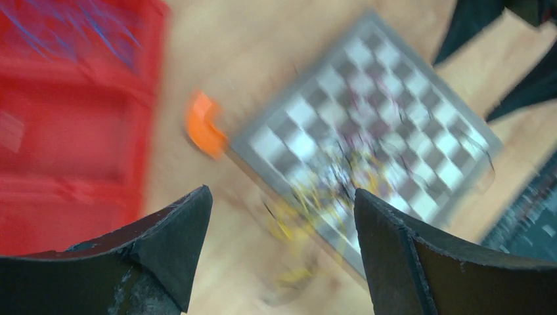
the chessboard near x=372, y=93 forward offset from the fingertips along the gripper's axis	24 centimeters
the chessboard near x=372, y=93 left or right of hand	right
